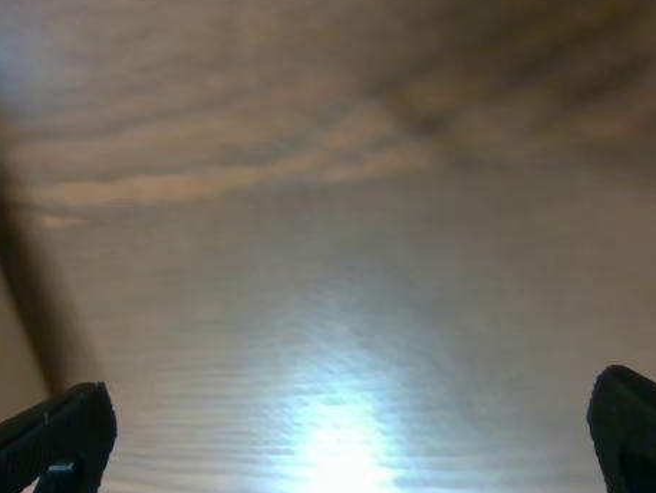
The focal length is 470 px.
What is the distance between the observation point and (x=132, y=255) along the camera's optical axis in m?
0.260

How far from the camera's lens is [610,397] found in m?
0.079

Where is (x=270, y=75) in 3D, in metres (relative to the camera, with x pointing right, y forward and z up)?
(-0.028, 0.228, 0.084)

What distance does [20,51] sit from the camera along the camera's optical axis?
0.273 meters

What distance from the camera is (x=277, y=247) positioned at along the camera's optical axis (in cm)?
23.4

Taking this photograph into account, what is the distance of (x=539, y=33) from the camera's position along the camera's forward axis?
19.2 cm

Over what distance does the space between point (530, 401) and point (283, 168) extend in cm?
15.6

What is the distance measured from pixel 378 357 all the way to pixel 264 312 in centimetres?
6.1

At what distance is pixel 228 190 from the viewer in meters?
0.240

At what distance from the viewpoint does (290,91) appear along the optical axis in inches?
8.89

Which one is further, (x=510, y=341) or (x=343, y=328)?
(x=343, y=328)

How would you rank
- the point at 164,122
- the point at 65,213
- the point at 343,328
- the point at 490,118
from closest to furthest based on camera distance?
the point at 490,118 → the point at 343,328 → the point at 164,122 → the point at 65,213

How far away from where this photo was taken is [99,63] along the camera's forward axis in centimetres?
25.7

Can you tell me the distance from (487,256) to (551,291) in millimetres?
30

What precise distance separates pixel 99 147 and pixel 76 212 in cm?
4.0

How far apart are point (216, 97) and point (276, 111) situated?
1.36 inches

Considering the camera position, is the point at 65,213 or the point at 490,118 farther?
the point at 65,213

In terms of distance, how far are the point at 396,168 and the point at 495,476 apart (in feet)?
0.483

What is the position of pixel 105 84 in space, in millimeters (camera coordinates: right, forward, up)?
(-122, 257, 89)

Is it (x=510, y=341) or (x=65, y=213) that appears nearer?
(x=510, y=341)

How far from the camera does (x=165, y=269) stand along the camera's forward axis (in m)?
0.254

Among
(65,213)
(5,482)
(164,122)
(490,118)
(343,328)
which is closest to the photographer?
(5,482)

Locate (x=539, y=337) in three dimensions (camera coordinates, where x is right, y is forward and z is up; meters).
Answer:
(0.092, 0.200, -0.039)
